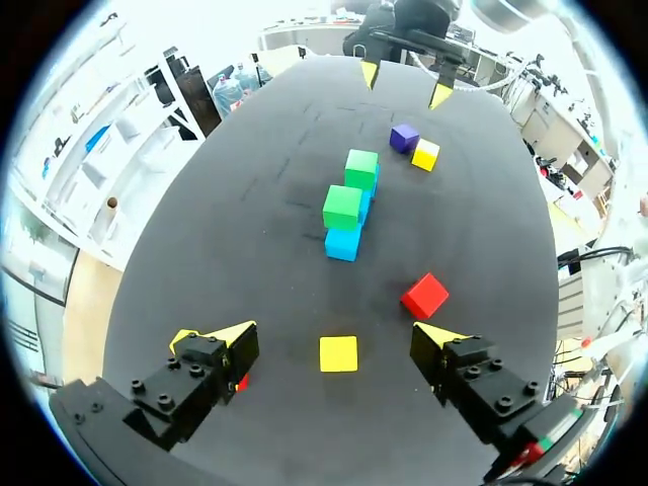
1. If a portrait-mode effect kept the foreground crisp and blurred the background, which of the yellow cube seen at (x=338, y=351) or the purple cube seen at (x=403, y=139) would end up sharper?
the yellow cube
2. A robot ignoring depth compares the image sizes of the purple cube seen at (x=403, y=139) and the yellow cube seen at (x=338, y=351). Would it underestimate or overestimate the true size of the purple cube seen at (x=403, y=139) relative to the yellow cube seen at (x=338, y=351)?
underestimate
